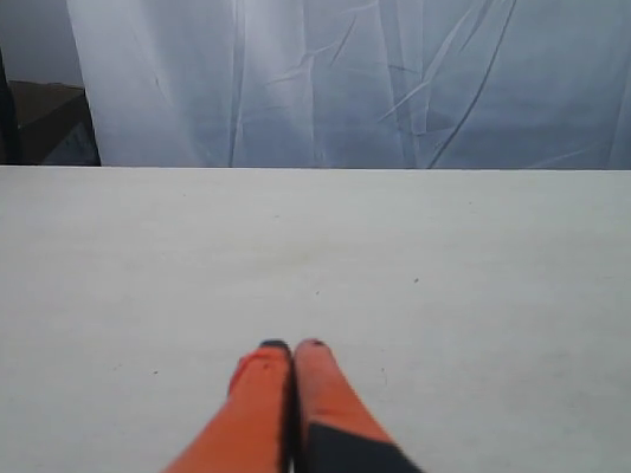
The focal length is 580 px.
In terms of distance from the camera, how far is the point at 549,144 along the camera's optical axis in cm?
80.4

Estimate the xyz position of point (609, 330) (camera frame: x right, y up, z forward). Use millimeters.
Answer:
(212, -68, 438)

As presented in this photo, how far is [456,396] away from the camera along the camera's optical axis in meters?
0.38

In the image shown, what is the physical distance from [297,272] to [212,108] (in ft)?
1.23

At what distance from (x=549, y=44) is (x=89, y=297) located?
2.040ft

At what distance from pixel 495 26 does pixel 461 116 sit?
0.386 feet

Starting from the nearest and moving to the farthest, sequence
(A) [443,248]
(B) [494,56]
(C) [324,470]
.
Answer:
(C) [324,470] → (A) [443,248] → (B) [494,56]

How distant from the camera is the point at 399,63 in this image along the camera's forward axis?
76.3 cm

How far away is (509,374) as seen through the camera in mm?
398

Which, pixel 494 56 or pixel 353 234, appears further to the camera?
pixel 494 56

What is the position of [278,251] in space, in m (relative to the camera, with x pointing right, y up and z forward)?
(-0.034, -0.014, 0.534)

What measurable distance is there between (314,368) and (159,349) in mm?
340

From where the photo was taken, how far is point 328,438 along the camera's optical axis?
0.264 feet

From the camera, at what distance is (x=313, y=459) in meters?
0.08

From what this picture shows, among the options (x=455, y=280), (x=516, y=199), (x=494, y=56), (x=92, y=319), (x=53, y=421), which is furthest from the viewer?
(x=494, y=56)

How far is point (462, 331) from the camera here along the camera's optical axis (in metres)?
0.44

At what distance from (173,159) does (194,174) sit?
150 millimetres

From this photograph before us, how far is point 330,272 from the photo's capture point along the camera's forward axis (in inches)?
19.81

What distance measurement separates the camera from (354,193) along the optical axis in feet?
2.10

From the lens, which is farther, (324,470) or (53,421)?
(53,421)

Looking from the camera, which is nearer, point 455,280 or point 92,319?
point 92,319

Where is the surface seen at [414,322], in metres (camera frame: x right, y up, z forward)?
(0.075, -0.065, 0.446)

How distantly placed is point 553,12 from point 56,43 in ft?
2.27
